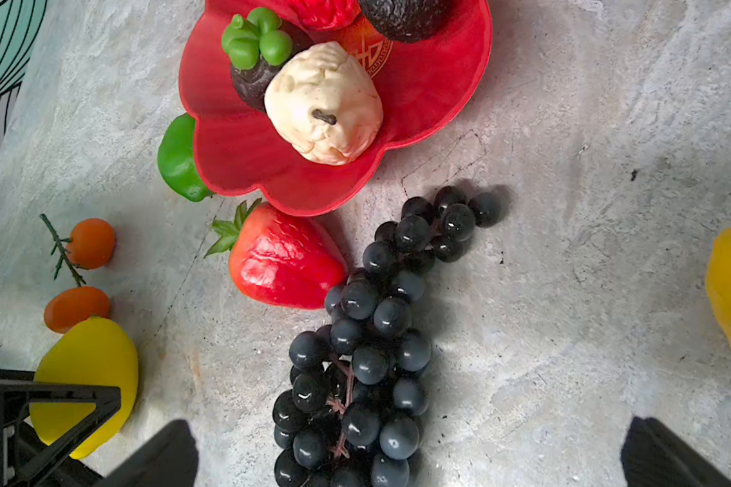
1. Suppose the robot is aiming for the strawberry at 285,261 but is positioned above the glossy yellow plastic lemon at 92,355 by mistake. To fix this, should it move right or left?
right
2. If the robot's rightward approach in the camera view was meant to end in line with the glossy yellow plastic lemon, which error did it make, stopped short or overshot?
overshot
